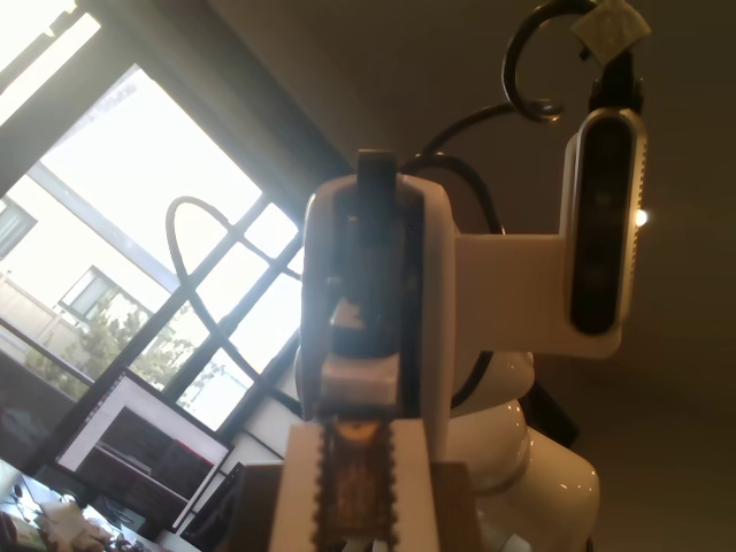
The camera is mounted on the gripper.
Please report the distance between the lens and point (258, 148).
Close to 2.96 m.
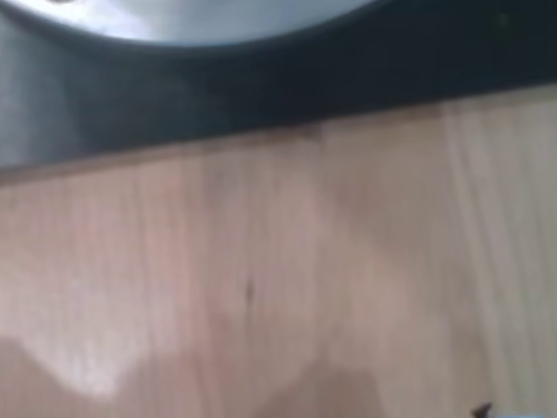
Please report the distance between the lens and point (535, 389).
Close to 0.17 m.
